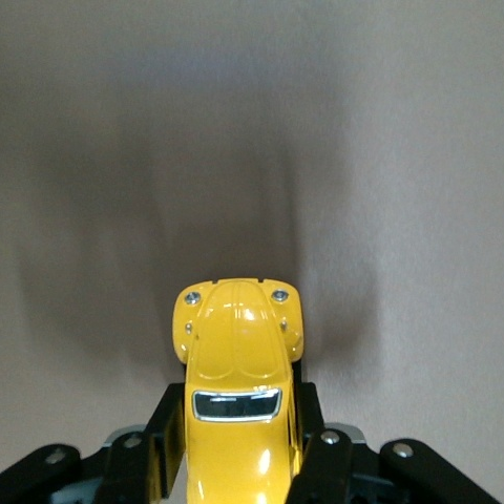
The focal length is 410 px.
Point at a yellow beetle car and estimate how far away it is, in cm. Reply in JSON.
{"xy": [237, 326], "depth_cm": 12.7}
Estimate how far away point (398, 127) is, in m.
0.15
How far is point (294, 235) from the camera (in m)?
0.15
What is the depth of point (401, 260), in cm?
15.6
